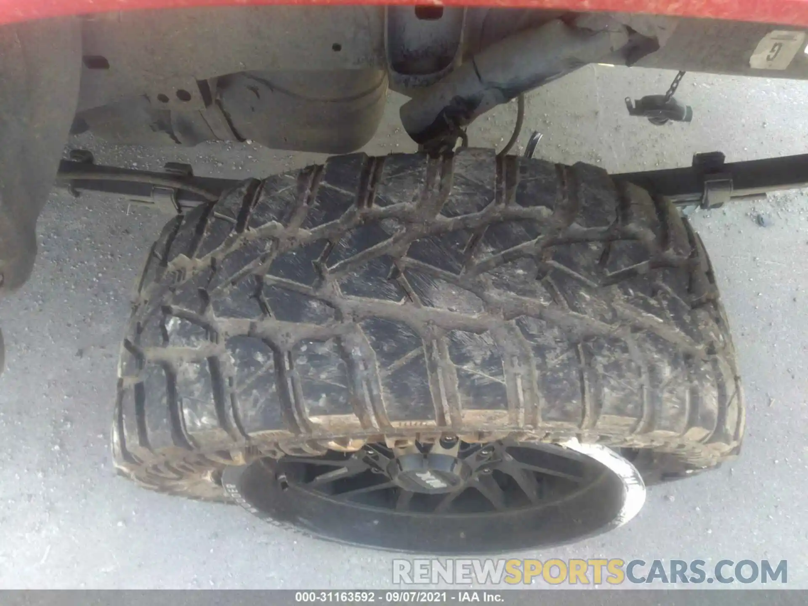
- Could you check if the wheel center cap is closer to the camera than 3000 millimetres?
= Yes
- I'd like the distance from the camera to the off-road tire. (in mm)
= 1108
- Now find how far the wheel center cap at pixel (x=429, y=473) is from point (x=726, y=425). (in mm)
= 450
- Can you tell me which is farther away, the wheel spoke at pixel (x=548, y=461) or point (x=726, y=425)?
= wheel spoke at pixel (x=548, y=461)
